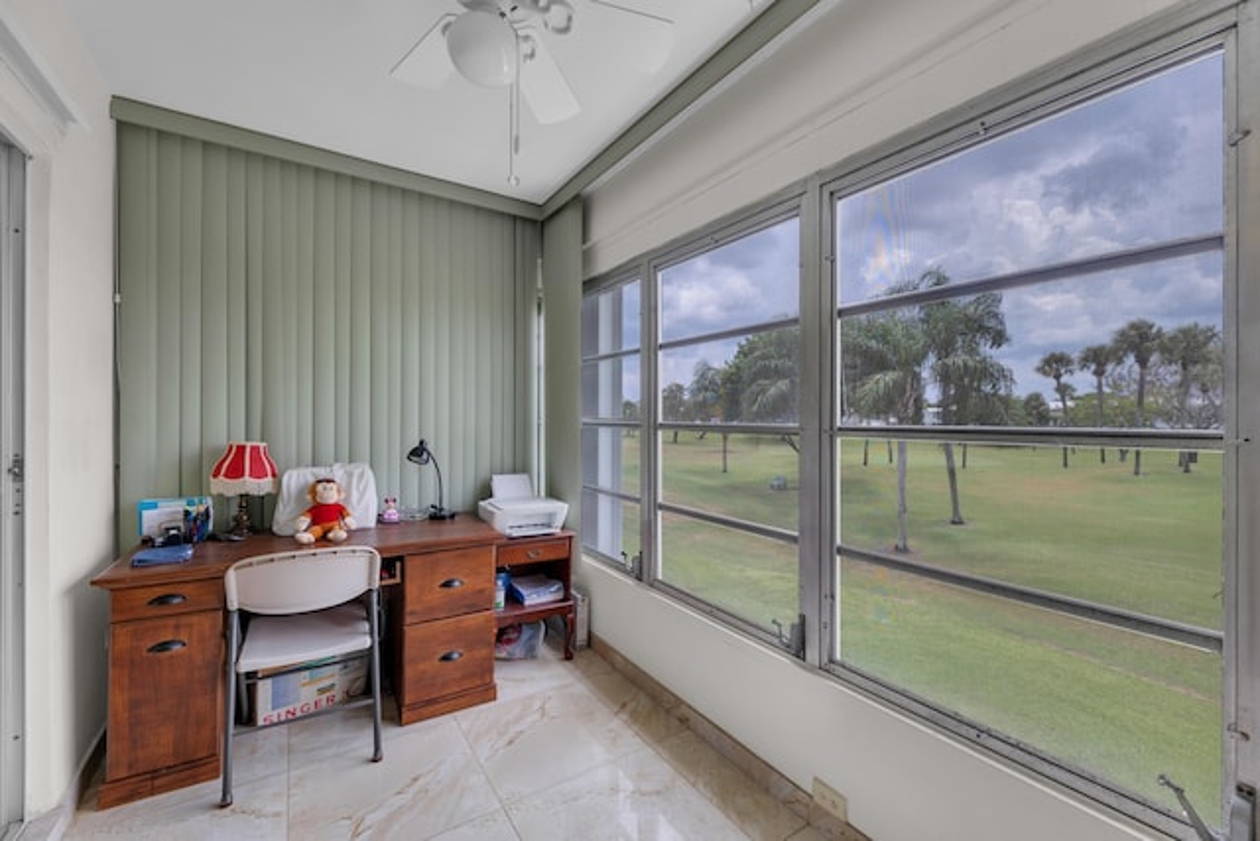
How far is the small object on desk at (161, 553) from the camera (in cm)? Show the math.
Endpoints: (130, 559), (193, 552)
Physical size ≈ 23.0 cm
Apparent size = √((193 - 130)² + (559 - 552)²) = 63 px
Focal length ≈ 530 px
Depth = focal length · physical size / apparent size = 530 · 23.0 / 63 = 193.5 cm
